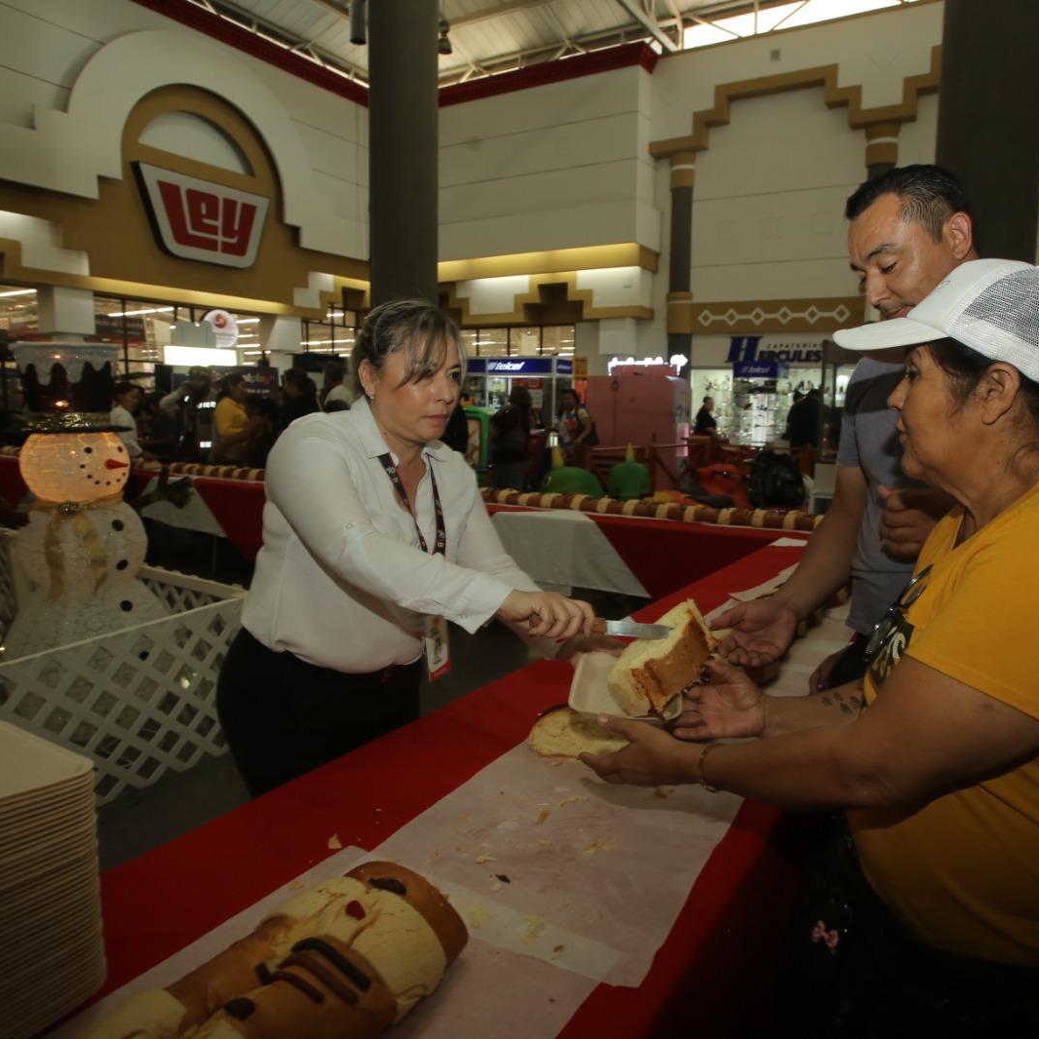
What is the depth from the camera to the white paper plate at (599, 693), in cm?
169.7
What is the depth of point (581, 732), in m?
1.599
